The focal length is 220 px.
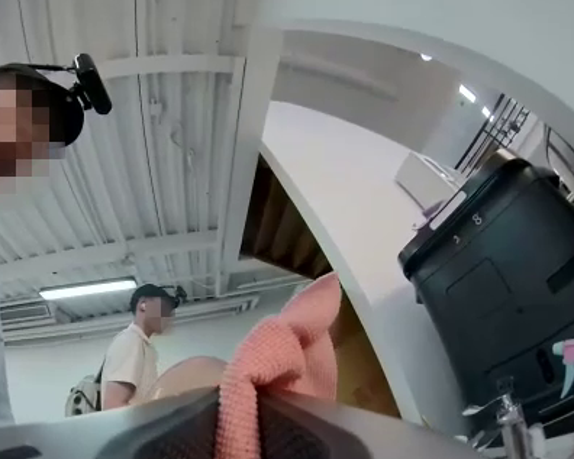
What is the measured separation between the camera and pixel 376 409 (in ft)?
2.33

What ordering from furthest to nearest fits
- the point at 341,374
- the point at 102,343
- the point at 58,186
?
the point at 102,343 → the point at 58,186 → the point at 341,374

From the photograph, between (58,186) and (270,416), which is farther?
(58,186)

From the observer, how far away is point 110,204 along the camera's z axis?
165.0 cm

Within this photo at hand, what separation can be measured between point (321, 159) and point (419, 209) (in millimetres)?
798

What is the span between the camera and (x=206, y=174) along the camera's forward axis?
193.4 cm

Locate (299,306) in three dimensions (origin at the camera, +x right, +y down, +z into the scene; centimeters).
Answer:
(0.8, 4.1, 11.4)

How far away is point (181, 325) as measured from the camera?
114.01 inches

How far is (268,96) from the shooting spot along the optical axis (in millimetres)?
1472

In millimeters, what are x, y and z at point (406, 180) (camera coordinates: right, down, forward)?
(954, -413, 1745)

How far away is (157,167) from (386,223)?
176.9cm

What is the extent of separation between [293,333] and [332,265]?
957 millimetres

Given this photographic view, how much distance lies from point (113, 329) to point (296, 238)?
300.1cm

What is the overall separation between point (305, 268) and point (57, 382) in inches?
151.37

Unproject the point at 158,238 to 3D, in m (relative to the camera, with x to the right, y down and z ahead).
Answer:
(-1.380, 0.050, 2.126)

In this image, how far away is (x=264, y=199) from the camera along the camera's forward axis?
2178 millimetres

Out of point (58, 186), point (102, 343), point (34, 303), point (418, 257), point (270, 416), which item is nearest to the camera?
point (270, 416)

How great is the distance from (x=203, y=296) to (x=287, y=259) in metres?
1.60

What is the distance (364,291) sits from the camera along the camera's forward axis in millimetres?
854

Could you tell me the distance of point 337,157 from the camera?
178.4 cm

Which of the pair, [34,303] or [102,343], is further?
[102,343]

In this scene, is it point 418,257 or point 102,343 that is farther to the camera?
point 102,343

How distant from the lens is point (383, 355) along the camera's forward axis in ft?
2.42
